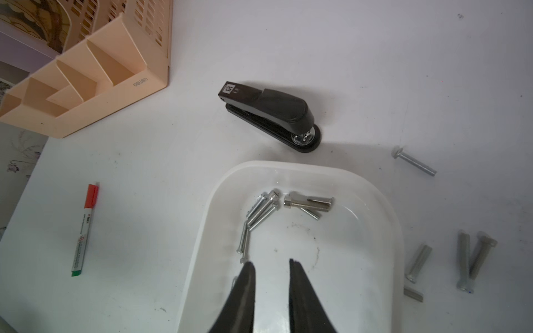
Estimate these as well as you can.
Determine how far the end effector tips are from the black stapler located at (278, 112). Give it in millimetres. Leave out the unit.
139
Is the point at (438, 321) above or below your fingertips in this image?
below
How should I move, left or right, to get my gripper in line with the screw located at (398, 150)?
right
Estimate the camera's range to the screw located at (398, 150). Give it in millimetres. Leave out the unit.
195
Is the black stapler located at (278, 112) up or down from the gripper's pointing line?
up
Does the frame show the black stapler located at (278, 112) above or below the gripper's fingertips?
above
